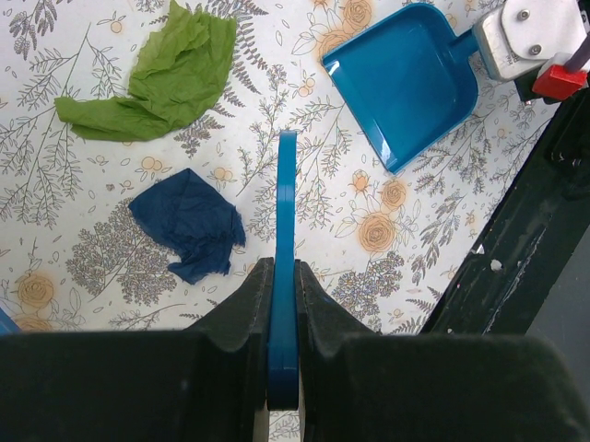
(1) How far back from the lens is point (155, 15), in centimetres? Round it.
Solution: 29
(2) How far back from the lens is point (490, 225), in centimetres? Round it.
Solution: 40
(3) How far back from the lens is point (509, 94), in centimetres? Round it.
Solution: 37
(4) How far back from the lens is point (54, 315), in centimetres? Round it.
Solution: 30
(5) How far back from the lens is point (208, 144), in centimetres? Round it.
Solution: 31
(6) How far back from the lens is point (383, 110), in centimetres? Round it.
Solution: 34
